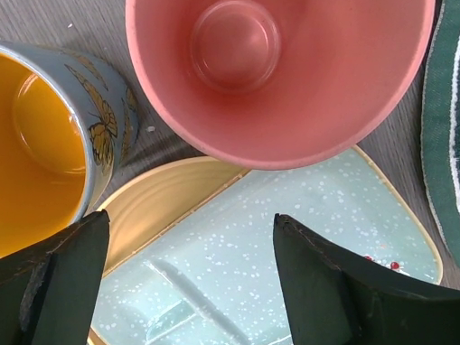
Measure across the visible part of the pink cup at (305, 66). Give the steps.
True size ≈ 8.3 cm
Edge pixels: (135, 66), (418, 66)
Size in the image = 418 - 135 = 283 px
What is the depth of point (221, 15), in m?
0.216
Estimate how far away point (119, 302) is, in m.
0.255
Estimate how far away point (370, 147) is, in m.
0.240
